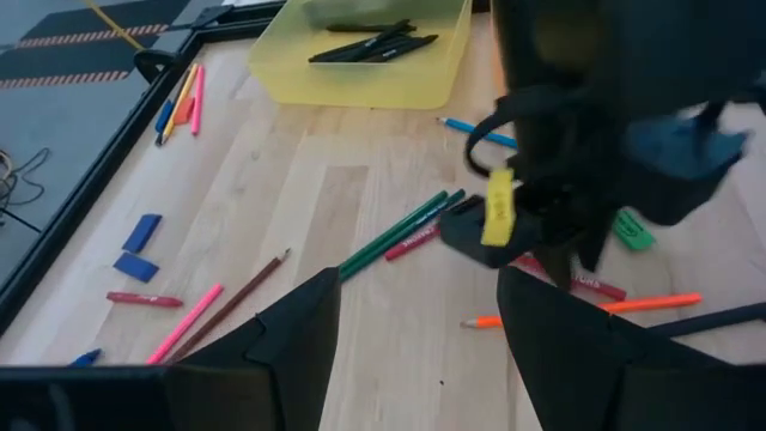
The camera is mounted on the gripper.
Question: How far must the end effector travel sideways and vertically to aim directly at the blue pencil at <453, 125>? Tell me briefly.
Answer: You'd go 6.2 centimeters right and 0.8 centimeters up.

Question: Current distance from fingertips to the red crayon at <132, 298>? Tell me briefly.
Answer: Around 37.7 centimeters, I'd say.

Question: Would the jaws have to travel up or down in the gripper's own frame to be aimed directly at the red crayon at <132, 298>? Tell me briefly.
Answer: It's down.

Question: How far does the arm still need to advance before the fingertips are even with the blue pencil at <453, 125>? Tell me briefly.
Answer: Approx. 33.9 centimeters.

